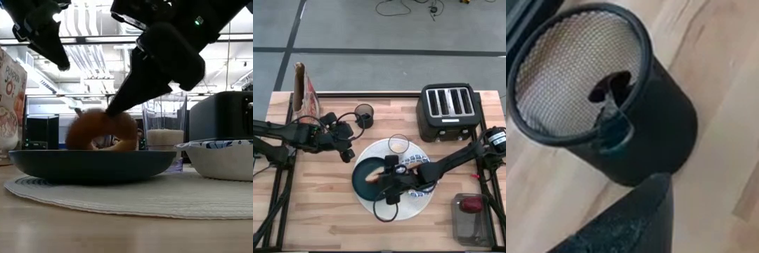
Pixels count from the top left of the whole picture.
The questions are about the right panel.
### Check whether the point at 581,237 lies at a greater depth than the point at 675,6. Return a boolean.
False

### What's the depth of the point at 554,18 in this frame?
303 mm.

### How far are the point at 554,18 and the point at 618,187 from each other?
126 mm.

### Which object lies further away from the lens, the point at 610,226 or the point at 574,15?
The point at 574,15.

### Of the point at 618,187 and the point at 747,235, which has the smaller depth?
The point at 747,235.

